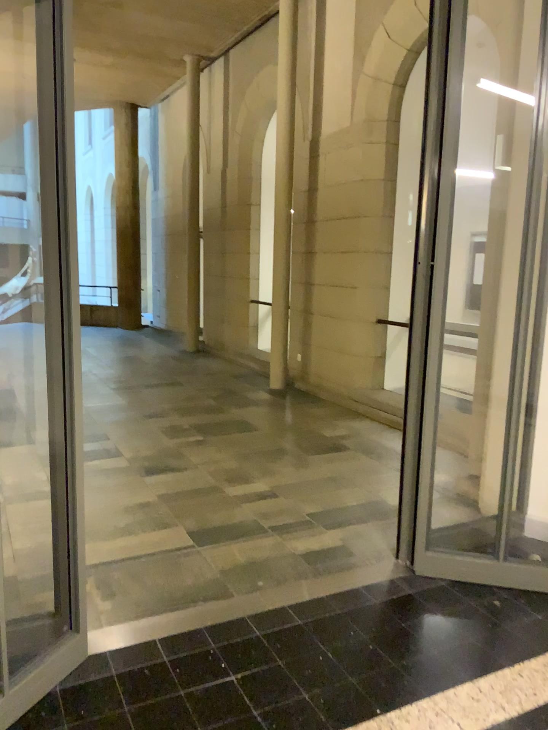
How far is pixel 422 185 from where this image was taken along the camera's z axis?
9.51ft

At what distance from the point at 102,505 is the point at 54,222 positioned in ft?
7.47

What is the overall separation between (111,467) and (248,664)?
240cm

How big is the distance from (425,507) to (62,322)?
1.97m

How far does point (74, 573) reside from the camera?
2389 mm

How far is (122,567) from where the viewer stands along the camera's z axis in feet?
10.1

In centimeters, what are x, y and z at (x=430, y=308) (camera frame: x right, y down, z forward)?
(75, -23, 289)

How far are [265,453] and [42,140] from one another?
3293mm

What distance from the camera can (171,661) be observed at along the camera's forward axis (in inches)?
93.3

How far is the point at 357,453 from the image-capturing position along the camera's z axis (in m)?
4.98

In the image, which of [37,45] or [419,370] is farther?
[419,370]

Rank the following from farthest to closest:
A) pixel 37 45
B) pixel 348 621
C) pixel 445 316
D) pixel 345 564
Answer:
pixel 345 564, pixel 445 316, pixel 348 621, pixel 37 45

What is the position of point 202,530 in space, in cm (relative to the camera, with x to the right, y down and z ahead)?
(-41, 100, 351)

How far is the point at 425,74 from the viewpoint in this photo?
287cm

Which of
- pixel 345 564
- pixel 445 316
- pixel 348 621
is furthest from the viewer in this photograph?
pixel 345 564

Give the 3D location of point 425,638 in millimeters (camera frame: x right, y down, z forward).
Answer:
(640, 1184, 2551)

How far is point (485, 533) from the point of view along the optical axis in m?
3.29

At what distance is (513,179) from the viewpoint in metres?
2.73

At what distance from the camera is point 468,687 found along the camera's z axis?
2.27 metres

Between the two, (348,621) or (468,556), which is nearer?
(348,621)

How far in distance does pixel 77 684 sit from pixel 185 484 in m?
2.00

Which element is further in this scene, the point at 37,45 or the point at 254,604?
the point at 254,604

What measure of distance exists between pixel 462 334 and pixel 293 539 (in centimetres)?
149
